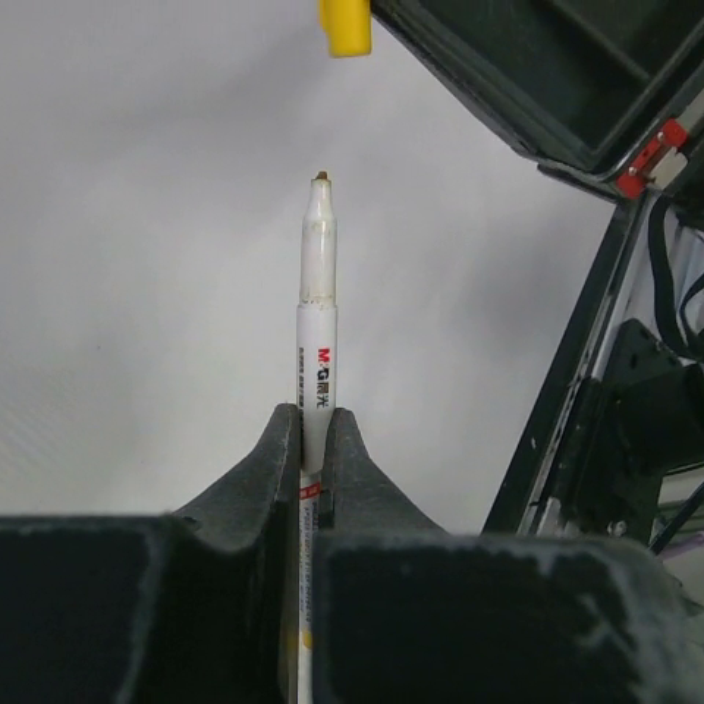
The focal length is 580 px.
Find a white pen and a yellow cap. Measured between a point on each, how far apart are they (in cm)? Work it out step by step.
White pen: pixel (319, 238), depth ≈ 12.8 cm
Yellow cap: pixel (341, 22), depth ≈ 13.9 cm
Gap across the image ≈ 5.5 cm
Depth gap = 13.9 - 12.8 = 1.1 cm
Total distance = √(gap across the image² + depth gap²) = √(5.5² + 1.1²) = 5.6 cm
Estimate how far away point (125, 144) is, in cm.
32.3
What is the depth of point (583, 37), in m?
0.140
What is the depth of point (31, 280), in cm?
27.1
